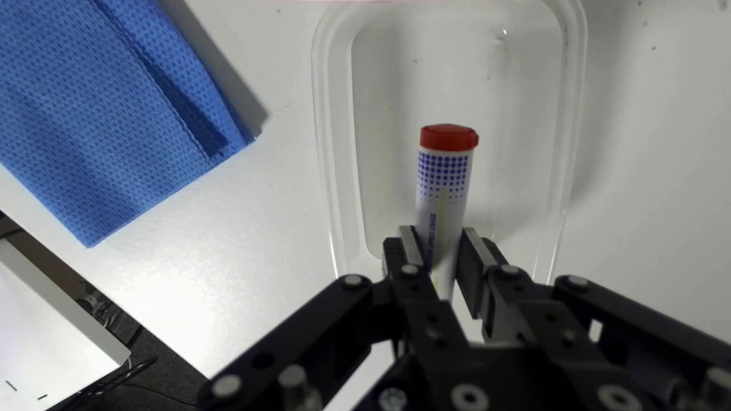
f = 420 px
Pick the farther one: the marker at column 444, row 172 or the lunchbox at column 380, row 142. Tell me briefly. Probably the lunchbox.
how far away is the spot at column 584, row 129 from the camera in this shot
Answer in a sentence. It's roughly 23.8 cm from the lens.
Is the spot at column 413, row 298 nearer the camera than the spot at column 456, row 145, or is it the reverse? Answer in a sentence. The spot at column 413, row 298 is closer.
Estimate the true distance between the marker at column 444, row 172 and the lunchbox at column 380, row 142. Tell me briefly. Best guess: 9.9 cm.
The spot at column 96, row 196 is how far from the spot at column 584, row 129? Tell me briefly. 28.3 cm or so.
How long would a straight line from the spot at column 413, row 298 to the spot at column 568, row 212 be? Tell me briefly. Approximately 18.6 cm.
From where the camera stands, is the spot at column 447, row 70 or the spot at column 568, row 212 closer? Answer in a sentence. The spot at column 447, row 70 is nearer the lens.
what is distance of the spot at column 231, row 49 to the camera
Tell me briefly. Close to 21.9 cm.
